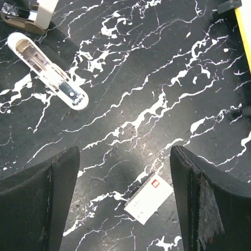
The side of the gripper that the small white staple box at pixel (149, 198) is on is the right.
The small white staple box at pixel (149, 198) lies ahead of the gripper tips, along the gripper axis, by 1.7 centimeters.
